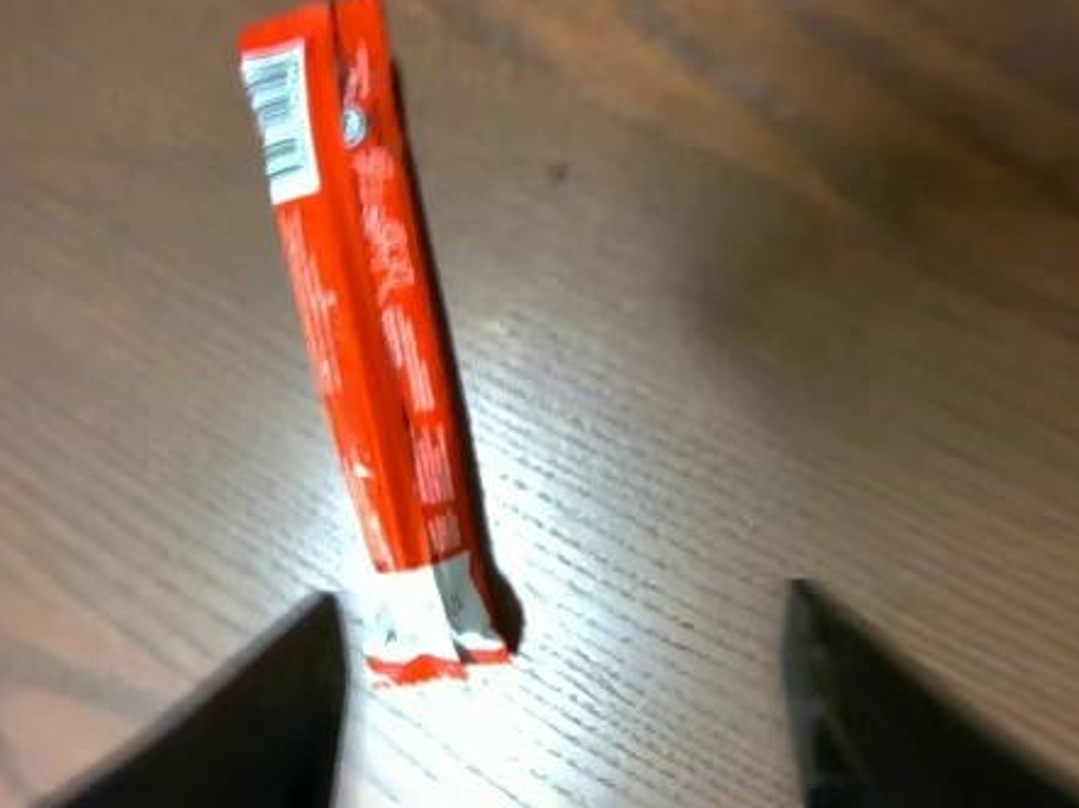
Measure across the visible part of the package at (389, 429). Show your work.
Real size ≈ 15.5 cm
Edge pixels: (305, 7), (439, 678)
Size in the image = √((439 − 305)² + (678 − 7)²) = 684 px
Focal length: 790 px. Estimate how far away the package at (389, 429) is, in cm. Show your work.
Depth = focal length × real size ÷ size in the image = 790 × 15.5 ÷ 684 = 17.9 cm
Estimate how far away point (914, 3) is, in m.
0.146
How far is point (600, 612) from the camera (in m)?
0.179
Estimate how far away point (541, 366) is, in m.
0.173
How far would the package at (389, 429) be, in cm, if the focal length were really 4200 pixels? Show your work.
Depth = focal length × real size ÷ size in the image = 4200 × 15.5 ÷ 684 = 95.2 cm
